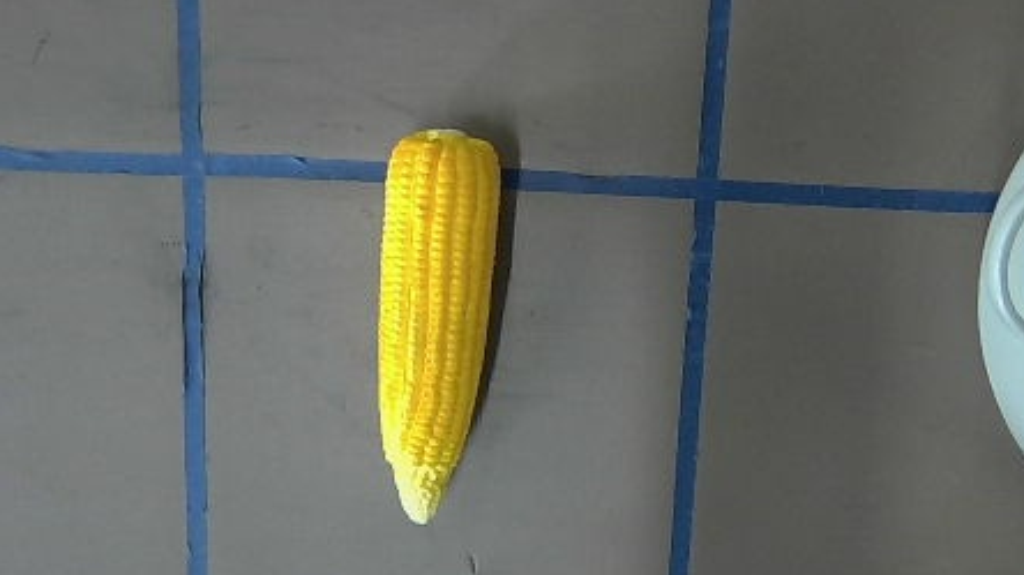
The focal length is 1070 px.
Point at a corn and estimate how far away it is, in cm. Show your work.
Location: (439, 229)
Edge pixels: (421, 523), (446, 131)
Apparent size = √((446 - 421)² + (523 - 131)²) = 393 px
True size ≈ 18.2 cm
Depth = focal length × true size / apparent size = 1070 × 18.2 / 393 = 49.6 cm
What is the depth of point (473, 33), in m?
0.489
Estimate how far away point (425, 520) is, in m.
0.495
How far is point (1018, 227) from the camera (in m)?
0.408
